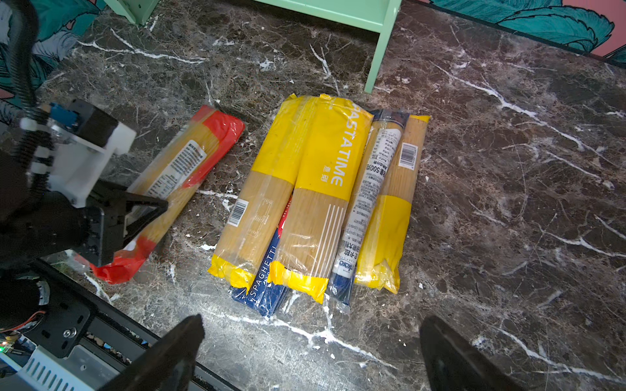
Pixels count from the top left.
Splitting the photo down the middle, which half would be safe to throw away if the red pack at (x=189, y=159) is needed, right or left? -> Right
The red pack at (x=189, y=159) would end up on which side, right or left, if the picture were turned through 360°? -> Left
